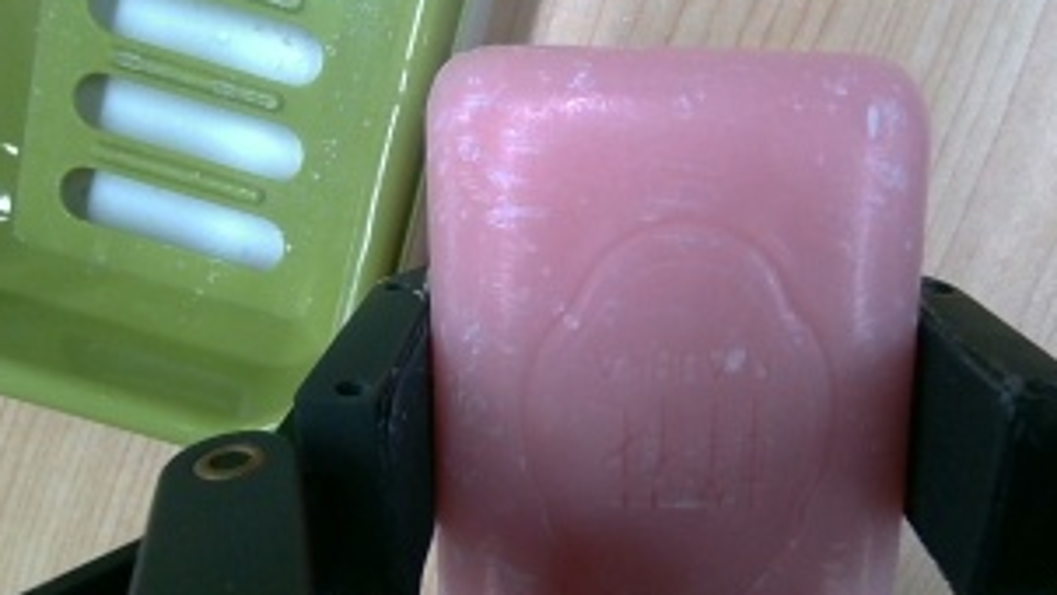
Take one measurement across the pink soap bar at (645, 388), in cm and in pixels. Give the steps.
Physical size ≈ 4.5 cm
Opposite edges: (439, 388), (908, 388)
Apparent size = 908 − 439 = 469 px
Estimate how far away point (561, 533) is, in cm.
7.1
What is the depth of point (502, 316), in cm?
6.8
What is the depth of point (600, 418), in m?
0.07
